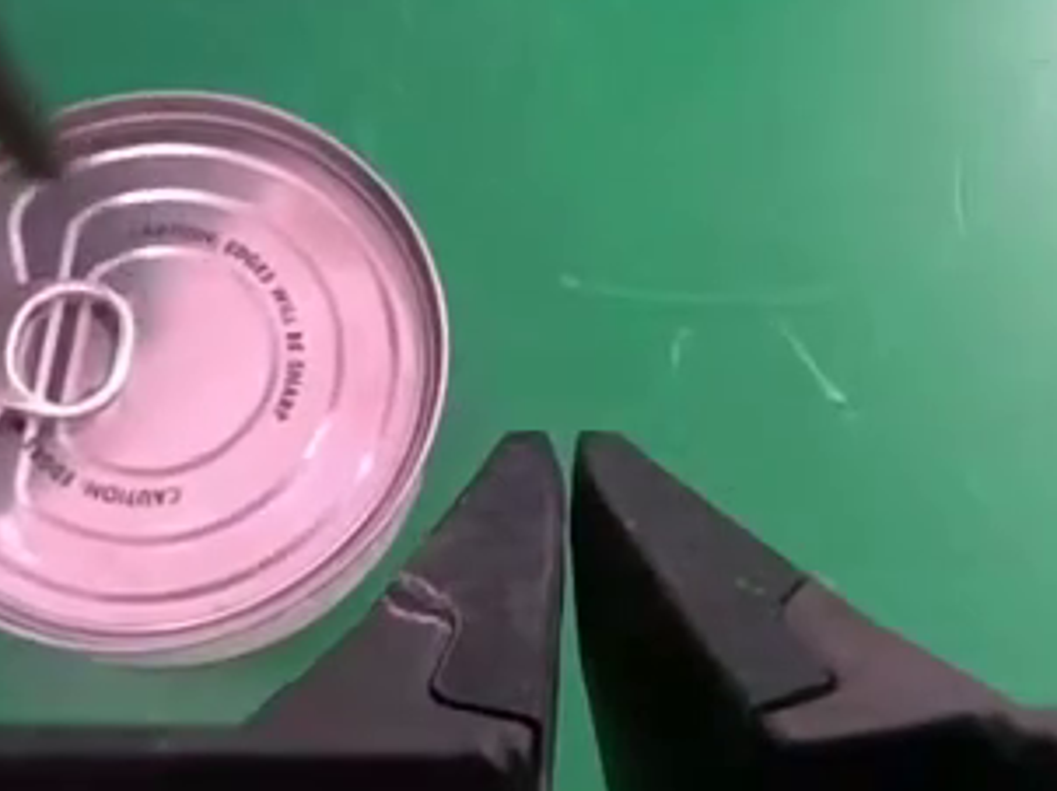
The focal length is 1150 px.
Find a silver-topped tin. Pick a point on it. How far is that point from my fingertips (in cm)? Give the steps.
Where the fingertips would meet: pixel (587, 494), depth: about 10.9 cm
Silver-topped tin: pixel (145, 411), depth: about 16.1 cm
Ahead = object depth - fingertip depth = 16.1 - 10.9 = 5.2 cm
Right of the fingertips: about -5.7 cm
Down from the fingertips: about -0.3 cm
Distance = sqrt(ahead^2 + right^2 + down^2) = sqrt(5.2^2 + (-5.7)^2 + (-0.3)^2) = 7.7 cm
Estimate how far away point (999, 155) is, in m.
0.226
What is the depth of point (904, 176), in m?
0.222
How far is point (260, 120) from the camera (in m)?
0.176
